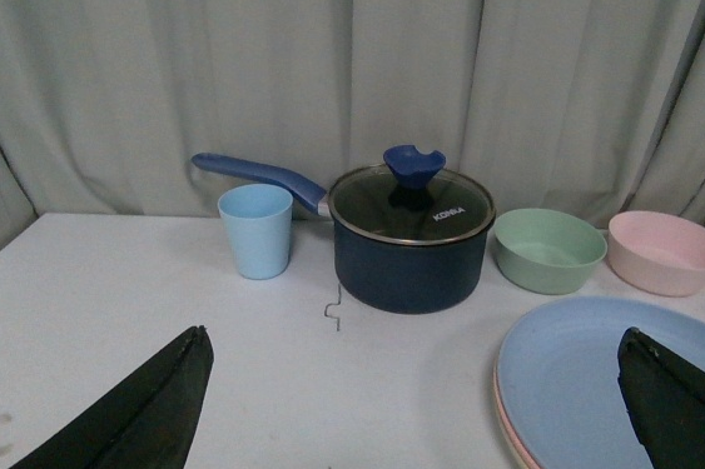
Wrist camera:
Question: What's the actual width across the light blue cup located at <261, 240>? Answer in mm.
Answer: 64 millimetres

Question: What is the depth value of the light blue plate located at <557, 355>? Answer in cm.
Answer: 44.2 centimetres

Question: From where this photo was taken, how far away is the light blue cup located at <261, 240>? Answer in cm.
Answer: 51.1 centimetres

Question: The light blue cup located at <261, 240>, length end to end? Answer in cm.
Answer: 10.3 centimetres

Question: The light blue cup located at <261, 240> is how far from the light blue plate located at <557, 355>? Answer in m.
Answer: 0.302 metres

